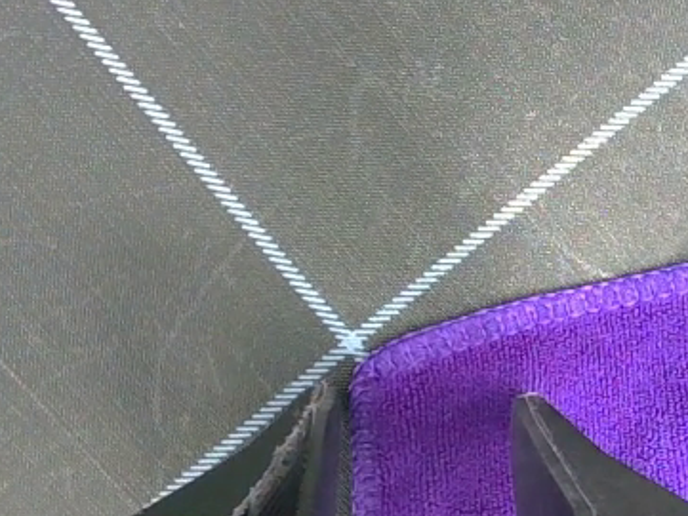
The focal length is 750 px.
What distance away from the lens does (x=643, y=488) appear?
0.291 ft

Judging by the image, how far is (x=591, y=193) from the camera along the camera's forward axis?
150mm

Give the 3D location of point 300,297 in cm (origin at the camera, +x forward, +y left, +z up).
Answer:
(15.2, 0.8, -0.8)

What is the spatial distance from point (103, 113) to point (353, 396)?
0.239 ft

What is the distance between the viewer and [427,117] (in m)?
0.151

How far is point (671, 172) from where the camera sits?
0.492ft

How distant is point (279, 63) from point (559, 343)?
7.9cm

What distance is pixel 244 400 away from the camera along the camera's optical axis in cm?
15.3

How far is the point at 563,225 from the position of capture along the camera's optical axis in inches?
5.94

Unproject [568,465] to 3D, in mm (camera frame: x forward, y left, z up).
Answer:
(99, -31, -29)

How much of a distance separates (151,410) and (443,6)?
3.90 inches

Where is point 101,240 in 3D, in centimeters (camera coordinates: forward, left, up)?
(15.3, 4.6, 0.3)

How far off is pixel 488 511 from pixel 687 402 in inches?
1.86

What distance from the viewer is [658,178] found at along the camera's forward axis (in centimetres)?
15.0

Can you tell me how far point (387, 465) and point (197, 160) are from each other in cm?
7.1

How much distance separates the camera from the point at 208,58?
5.97 inches

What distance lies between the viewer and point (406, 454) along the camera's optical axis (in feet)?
0.487

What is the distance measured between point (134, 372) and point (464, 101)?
0.085 meters
